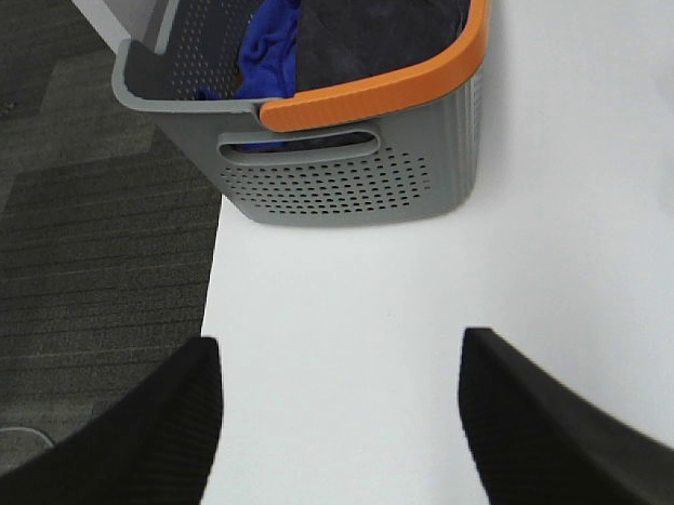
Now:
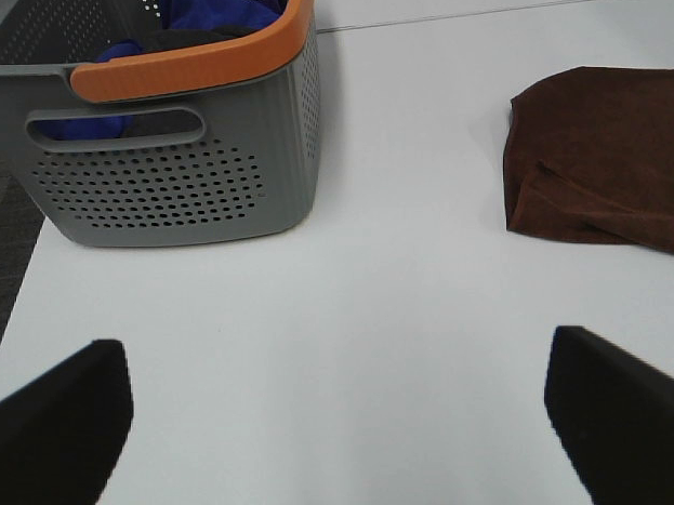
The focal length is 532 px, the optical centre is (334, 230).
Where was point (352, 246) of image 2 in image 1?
[518, 230]
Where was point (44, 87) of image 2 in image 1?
[236, 119]
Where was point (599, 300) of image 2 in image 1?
out of view
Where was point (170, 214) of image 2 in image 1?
[339, 205]
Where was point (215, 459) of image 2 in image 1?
[395, 437]
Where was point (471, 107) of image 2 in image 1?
[661, 54]
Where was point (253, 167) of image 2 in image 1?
[422, 166]
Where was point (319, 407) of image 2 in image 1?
hidden
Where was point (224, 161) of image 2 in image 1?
[394, 164]
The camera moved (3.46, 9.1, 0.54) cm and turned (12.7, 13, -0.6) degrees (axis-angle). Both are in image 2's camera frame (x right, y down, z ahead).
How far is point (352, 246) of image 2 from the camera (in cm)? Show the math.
In image 1: (518, 230)
Lens distortion: small
With the camera's turn undone = (518, 230) rotated by (-12.7, -13, 0.6) degrees = (392, 349)
Disparity in y = 349 − 246 = 103 px
Pixels from centre = 349 − 230 = 119 px
Depth = (focal length × move down − pixels from centre × move ahead) ÷ disparity = (532 × 9.1 − 119 × 0.54) ÷ 103 = (4841.2 − 64.26) ÷ 103 = 4776.94 ÷ 103 = 46.4 cm
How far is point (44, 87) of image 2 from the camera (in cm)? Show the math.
In image 1: (236, 119)
Lens distortion: small
With the camera's turn undone = (236, 119) rotated by (-12.7, -13, 0.6) degrees = (107, 234)
Disparity in y = 234 − 87 = 147 px
Pixels from centre = 234 − 230 = 4 px
Depth = (focal length × move down − pixels from centre × move ahead) ÷ disparity = (532 × 9.1 − 4 × 0.54) ÷ 147 = (4841.2 − 2.16) ÷ 147 = 4839.04 ÷ 147 = 32.9 cm
